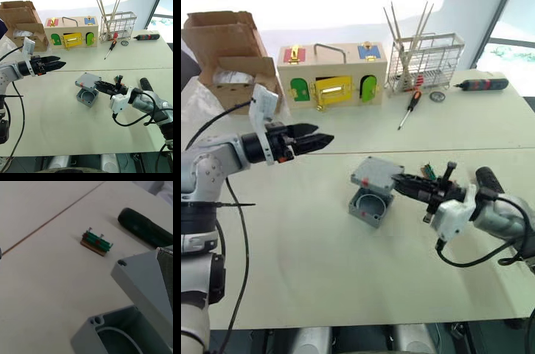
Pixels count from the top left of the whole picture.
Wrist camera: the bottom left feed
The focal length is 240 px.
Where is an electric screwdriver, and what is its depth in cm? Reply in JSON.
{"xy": [152, 230], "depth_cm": 44.7}
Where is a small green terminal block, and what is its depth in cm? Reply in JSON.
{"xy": [97, 242], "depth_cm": 37.2}
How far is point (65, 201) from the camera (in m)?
0.460
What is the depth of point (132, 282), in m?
0.185
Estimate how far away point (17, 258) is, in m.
0.308
